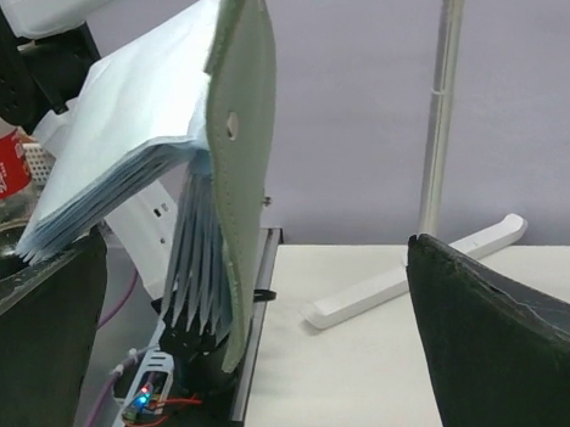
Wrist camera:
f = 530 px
Query: Work out whether the spot at pixel (350, 374) or the spot at pixel (443, 235) is the more distant one.
Result: The spot at pixel (443, 235).
Query: Give me the depth of the spot at pixel (458, 312). In centimetres, please.
Result: Roughly 11.4 cm.
Query: Which of the spot at pixel (143, 355) and the spot at pixel (489, 381) is at the front, depth-wise?
Result: The spot at pixel (489, 381).
